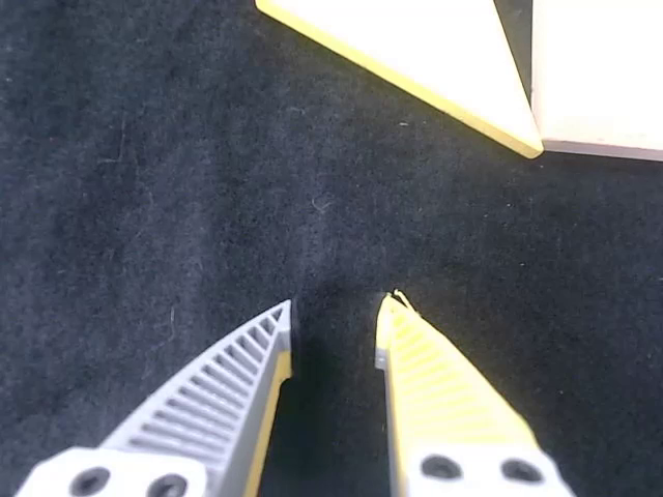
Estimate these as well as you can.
Question: Tell me the distance between the camera and the point at column 637, row 171. In millimeters, please. Just the number.
Answer: 145

Question: Not the pixel distance, the real one: how far is the point at column 534, row 118 from the point at column 637, row 171? In millimeters, please. Just the number.
Answer: 37

Question: please estimate depth for the point at column 288, row 411
In millimeters, please. Just the number.
Answer: 134

Question: Which object has the greater depth, the point at column 408, row 312 or the point at column 567, row 206?
Answer: point at column 567, row 206

Question: Distance between the point at column 75, row 301 and the point at column 567, row 206 please
In millimeters, please. Just the number.
Answer: 147

